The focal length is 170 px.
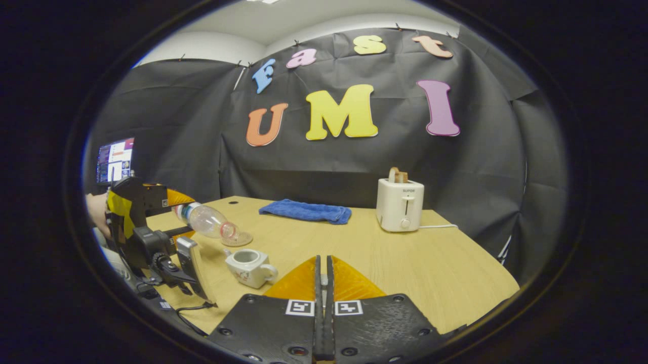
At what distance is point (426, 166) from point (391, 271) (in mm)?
490

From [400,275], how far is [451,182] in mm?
503

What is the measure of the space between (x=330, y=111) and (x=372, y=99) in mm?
213

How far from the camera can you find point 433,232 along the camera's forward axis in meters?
0.40

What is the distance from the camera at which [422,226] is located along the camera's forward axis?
1.464ft

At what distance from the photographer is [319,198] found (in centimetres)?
77.0

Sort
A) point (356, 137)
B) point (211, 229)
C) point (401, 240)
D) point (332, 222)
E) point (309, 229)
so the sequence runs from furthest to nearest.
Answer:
point (356, 137), point (332, 222), point (309, 229), point (401, 240), point (211, 229)

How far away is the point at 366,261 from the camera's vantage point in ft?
0.98

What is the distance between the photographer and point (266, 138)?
87.0cm

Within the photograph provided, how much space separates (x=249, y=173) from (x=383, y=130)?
0.80 meters

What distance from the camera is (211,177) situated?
0.98 metres

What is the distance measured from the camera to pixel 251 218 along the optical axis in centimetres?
56.2

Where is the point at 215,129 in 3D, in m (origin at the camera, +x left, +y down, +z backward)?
(0.869, -0.513, -0.973)

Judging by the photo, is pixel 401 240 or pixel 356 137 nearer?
pixel 401 240

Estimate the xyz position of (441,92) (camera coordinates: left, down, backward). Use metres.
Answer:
(-0.477, -0.442, -0.417)

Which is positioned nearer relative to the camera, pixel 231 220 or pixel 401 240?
pixel 401 240

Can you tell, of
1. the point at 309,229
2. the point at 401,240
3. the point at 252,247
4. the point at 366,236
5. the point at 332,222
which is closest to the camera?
the point at 252,247

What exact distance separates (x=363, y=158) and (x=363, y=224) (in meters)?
0.31

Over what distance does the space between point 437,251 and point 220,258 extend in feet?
1.67

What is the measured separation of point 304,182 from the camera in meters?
0.78

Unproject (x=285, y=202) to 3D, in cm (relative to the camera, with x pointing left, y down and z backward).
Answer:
(17.9, 8.3, -69.6)

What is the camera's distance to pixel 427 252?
300 mm

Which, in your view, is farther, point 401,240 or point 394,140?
point 394,140
